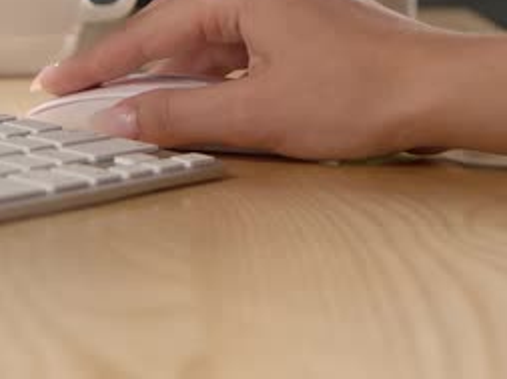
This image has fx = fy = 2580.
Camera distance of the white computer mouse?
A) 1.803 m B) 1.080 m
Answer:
B)
